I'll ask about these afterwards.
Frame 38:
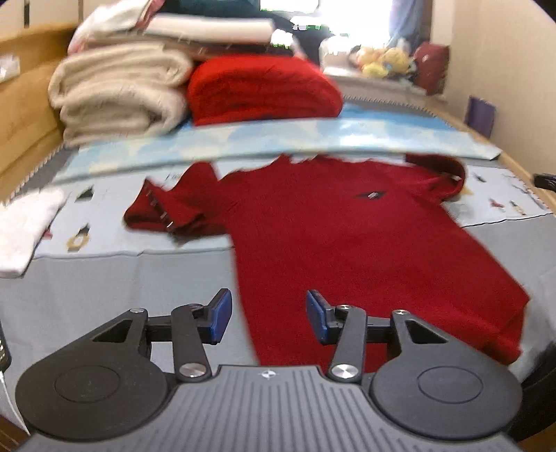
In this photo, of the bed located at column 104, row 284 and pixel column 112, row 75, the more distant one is pixel column 112, row 75.
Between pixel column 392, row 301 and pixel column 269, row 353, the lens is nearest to pixel column 269, row 353.
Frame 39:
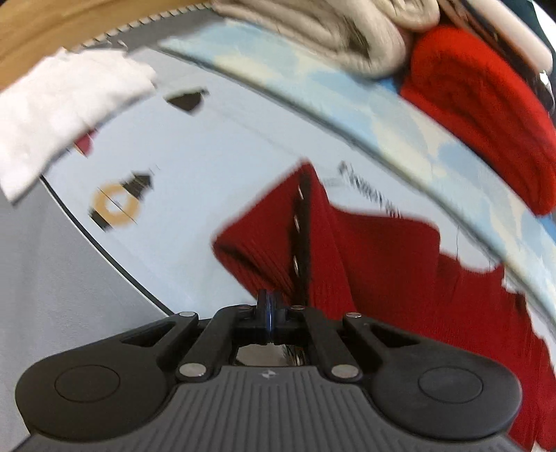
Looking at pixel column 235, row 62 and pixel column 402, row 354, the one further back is pixel column 235, row 62.
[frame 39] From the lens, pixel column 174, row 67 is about 14 inches away.
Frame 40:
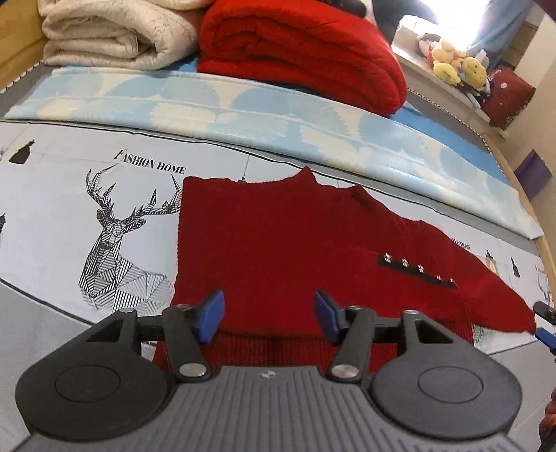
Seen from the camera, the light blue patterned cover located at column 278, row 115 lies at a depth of 20 inches.
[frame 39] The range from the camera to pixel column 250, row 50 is 17 inches.
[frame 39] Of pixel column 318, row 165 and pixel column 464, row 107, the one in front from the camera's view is pixel column 318, row 165.
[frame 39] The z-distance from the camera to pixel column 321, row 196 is 9 inches.
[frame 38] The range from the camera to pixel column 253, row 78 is 29 inches.
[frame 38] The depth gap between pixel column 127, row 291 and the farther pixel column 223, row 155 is 13 inches.
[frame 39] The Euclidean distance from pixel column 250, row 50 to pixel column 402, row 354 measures 22 inches.
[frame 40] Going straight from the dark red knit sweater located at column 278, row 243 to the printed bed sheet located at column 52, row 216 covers 13 inches.
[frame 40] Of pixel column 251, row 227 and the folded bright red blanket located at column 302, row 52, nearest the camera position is pixel column 251, row 227.
